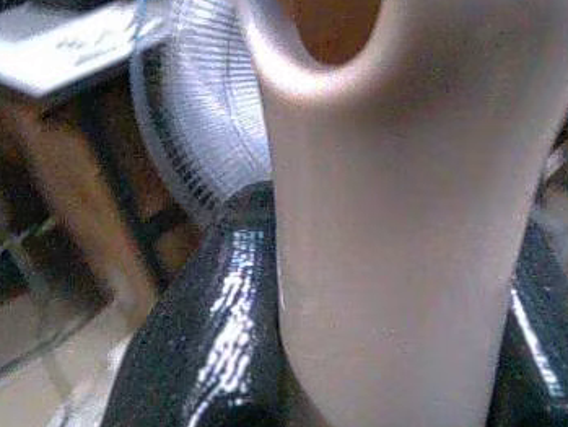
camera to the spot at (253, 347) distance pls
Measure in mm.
62
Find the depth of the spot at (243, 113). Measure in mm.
673
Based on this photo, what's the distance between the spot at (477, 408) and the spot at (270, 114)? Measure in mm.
34
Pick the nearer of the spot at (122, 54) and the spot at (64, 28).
spot at (122, 54)
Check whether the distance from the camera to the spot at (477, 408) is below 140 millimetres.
yes
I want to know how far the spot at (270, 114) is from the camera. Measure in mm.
57
